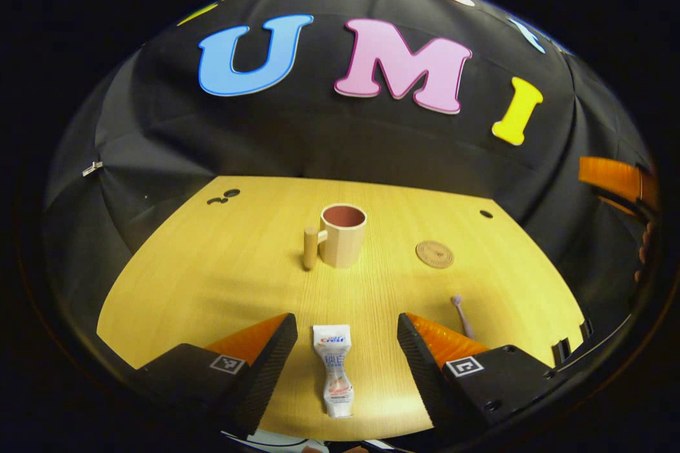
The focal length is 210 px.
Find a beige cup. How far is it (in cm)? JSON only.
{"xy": [343, 219], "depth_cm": 37.0}
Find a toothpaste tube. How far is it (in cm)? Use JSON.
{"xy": [332, 336], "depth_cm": 23.7}
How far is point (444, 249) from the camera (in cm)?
43.2
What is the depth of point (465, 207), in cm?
62.0
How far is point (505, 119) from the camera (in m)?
0.416
